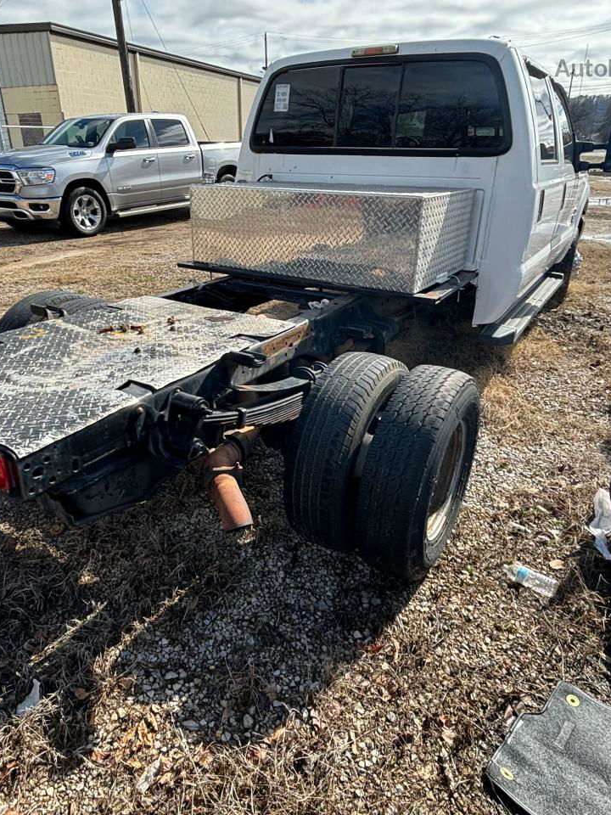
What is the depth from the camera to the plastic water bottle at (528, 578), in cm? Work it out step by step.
Edge pixels: (503, 567), (556, 592)
Actual size across the line of sight: about 25.9 cm
Size in pixels = sqrt((556 - 503)^2 + (592 - 567)^2) = 59 px
Focal length: about 580 px
Depth = focal length * actual size / size in pixels = 580 * 25.9 / 59 = 254.6 cm
